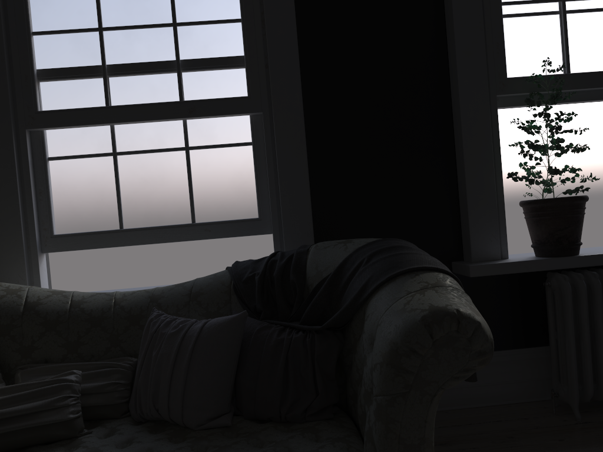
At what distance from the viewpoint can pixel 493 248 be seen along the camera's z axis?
3.13 meters

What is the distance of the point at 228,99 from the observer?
3.06m

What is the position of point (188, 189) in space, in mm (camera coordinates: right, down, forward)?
(-681, -280, 3138)

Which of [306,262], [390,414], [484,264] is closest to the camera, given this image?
[390,414]

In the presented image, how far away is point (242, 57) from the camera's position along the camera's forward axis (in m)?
3.08

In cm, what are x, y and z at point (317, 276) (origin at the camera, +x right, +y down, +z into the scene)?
(7, 18, 233)

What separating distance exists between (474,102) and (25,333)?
2726 mm

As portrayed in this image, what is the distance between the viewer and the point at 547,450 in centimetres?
260

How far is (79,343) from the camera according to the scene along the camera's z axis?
245cm

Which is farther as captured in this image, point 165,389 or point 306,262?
point 306,262

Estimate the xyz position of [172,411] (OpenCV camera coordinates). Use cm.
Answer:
(-52, 70, 209)

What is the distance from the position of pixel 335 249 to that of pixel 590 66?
2119 millimetres

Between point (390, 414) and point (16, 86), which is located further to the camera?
point (16, 86)

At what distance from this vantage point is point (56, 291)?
2652mm

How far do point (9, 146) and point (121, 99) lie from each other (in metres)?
0.68

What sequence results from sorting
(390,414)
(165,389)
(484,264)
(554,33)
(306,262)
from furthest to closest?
(554,33)
(484,264)
(306,262)
(165,389)
(390,414)

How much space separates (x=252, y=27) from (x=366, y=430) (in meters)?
2.35

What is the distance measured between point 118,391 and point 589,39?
3.30 metres

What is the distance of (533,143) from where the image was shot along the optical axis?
2.92 metres

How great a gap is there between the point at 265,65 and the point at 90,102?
3.41ft

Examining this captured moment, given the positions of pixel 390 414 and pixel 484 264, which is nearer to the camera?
pixel 390 414

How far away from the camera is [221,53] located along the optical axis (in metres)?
3.08

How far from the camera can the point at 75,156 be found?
3091 mm
